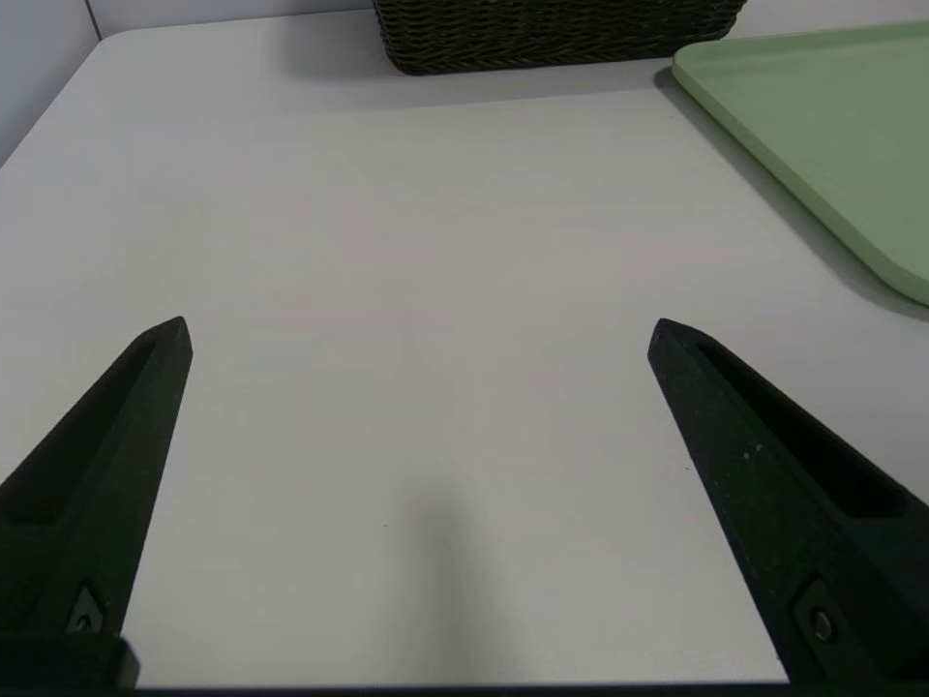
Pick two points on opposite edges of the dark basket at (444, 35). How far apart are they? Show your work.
True span ≈ 23.0 cm
Edges: (382, 37), (720, 37)
Span in pixels = 720 - 382 = 338 px
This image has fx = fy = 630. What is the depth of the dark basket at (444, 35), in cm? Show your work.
Depth = focal length * true span / span in pixels = 630 * 23.0 / 338 = 42.9 cm
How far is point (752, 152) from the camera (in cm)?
33.0
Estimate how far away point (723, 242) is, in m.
0.28
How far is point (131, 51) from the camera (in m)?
0.52
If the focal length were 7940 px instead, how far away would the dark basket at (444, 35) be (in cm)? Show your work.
Depth = focal length * true span / span in pixels = 7940 * 23.0 / 338 = 540.3 cm
